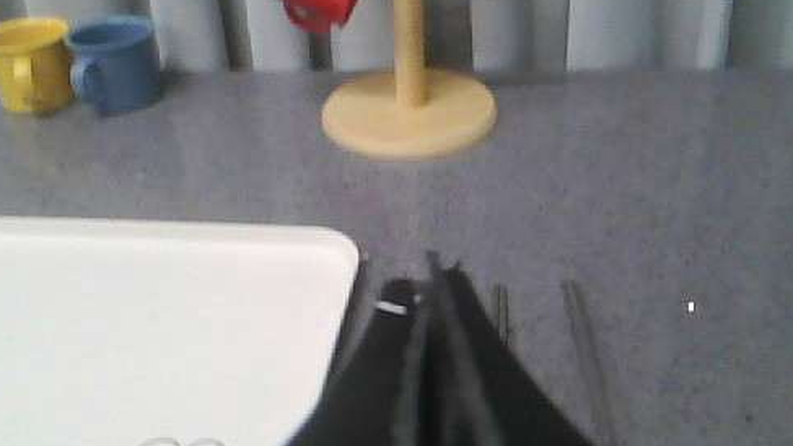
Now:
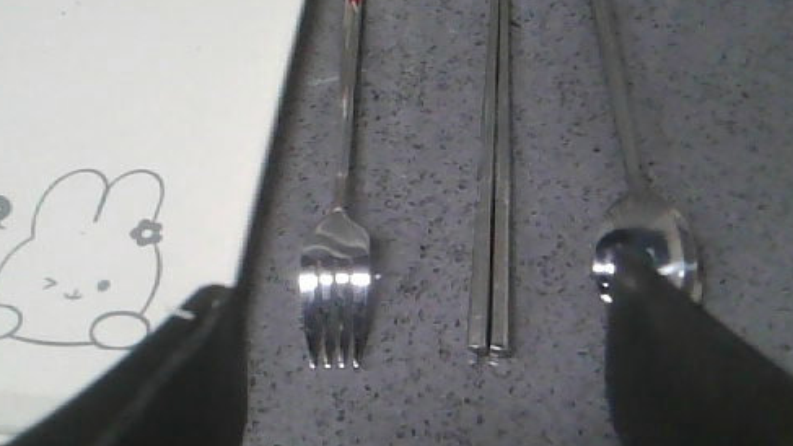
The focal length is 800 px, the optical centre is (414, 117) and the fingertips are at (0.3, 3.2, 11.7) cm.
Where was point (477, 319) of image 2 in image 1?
out of view
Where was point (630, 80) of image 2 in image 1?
[604, 377]
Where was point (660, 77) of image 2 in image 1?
[627, 375]
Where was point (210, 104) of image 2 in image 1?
[267, 389]
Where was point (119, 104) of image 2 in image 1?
[194, 388]
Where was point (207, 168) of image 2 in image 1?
[262, 439]
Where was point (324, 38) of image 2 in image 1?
[359, 339]
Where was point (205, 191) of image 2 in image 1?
out of view
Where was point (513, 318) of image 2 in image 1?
out of view
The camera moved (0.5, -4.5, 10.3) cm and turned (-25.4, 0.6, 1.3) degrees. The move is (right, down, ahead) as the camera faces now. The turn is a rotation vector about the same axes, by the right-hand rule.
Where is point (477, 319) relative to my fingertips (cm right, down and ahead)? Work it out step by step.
Match in image 1: out of view, so can't triangulate
Depth by eye ≈ 26.9 cm
Right of the camera = (x - centre x) × depth / focal length = (477 - 414) × 26.9 / 800 = 2.1 cm
Down from the camera = (y - centre y) × depth / focal length = (319 - 117) × 26.9 / 800 = 6.8 cm
Offset = (right, down, depth) - fingertips = (2.1, 6.8, 26.9) - (0.3, 3.2, 11.7) = (1.8, 3.6, 15.2) cm
If I closed now, would that point be between the fingertips? no
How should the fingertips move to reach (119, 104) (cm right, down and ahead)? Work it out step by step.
Match in image 1: (194, 388)
Lens distortion: small
Without the rotation = (194, 388) rotated by (25.4, -0.6, -1.3) degrees = (198, 28)
Parallax in x = 198 - 119 = 79 px
Pixels from centre = 198 - 414 = -216 px
Depth = (focal length × move right - pixels from centre × move ahead) / parallax = (800 × 0.5 - (-216) × 10.3) / 79 = (400 - (-2224.8)) / 79 = 2624.8 / 79 = 33.2 cm
Right of the camera = (x - centre x) × depth / focal length = (119 - 414) × 33.2 / 800 = -12.2 cm
Down from the camera = (y - centre y) × depth / focal length = (104 - 117) × 33.2 / 800 = -0.5 cm
Offset = (right, down, depth) - fingertips = (-12.2, -0.5, 33.2) - (0.3, 3.2, 11.7) = (-12.5, -3.7, 21.5) cm
If I closed now, would that point be between the fingertips? no
